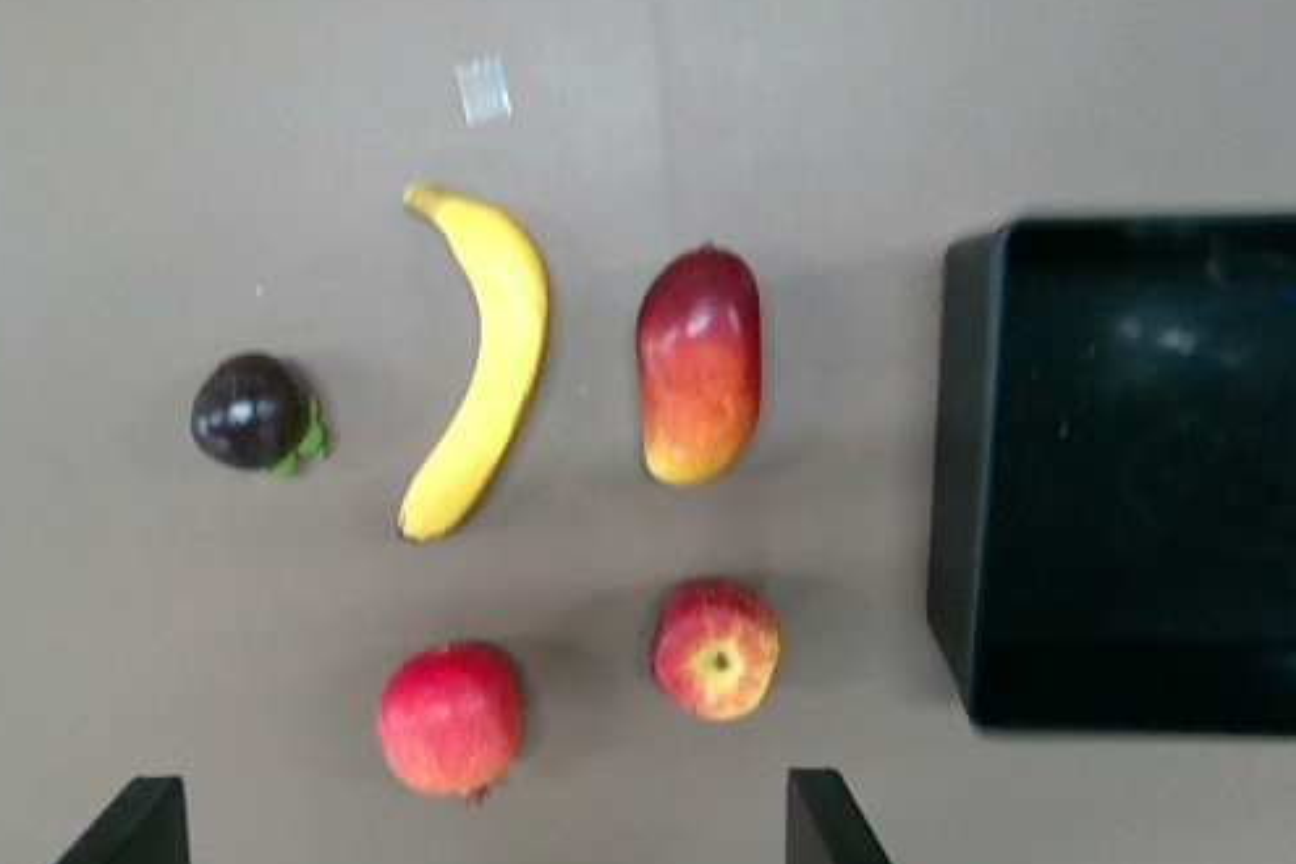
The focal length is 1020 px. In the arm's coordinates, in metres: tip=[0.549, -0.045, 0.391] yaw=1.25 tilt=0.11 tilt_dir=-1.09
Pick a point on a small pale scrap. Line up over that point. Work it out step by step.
Small pale scrap: pixel (483, 90)
Where the gripper would land: (593, 406)
Gap right in the image ≈ -0.055 m
Gap up in the image ≈ 0.169 m
Image right, in the arm's axes = (cos(yaw), sin(yaw)) = (cos(1.25), sin(1.25)) = (0.315, 0.949)
Image up, in the arm's axes = (-sin(yaw), cos(yaw)) = (-0.949, 0.315)
Move = gap right · image right + gap up · image up = -0.055 · (0.315, 0.949) + 0.169 · (-0.949, 0.315) = (-0.178, 0.001) m
Target = tip + move = (0.549, -0.045) + (-0.178, 0.001) = (0.371, -0.044) m
Length of the move = √((-0.178)² + 0.001²) = 0.178 m
Already lined up (within 0.02 m)? 0.178 ≥ 0.02, so no
